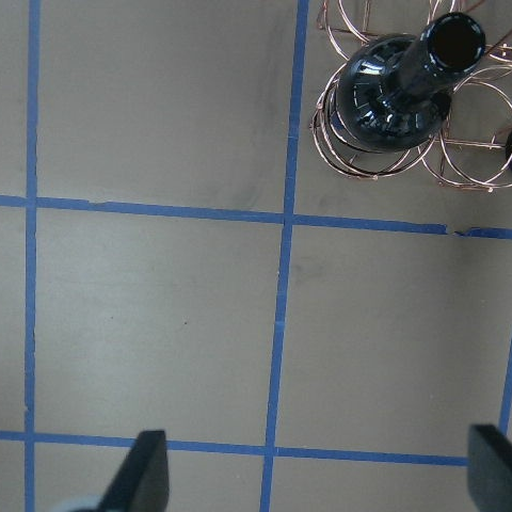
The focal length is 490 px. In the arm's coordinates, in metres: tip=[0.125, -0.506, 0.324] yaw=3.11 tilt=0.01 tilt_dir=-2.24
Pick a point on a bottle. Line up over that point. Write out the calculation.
Bottle: pixel (395, 88)
Where the gripper would land: (288, 288)
Offset right in the picture ≈ 0.056 m
Offset up in the picture ≈ 0.140 m
Picture right, in the arm's axes = (cos(yaw), sin(yaw)) = (cos(3.11), sin(3.11)) = (-1.000, 0.032)
Picture up, in the arm's axes = (-sin(yaw), cos(yaw)) = (-0.032, -1.000)
Move = offset right * picture right + offset up * picture up = 0.056 * (-1.000, 0.032) + 0.140 * (-0.032, -1.000) = (-0.060, -0.138) m
Target = tip + move = (0.125, -0.506) + (-0.060, -0.138) = (0.065, -0.644) m
Distance to move = sqrt((-0.060)^2 + (-0.138)^2) = 0.150 m
Already lined up (within 0.02 m)? 0.150 >= 0.02, so no
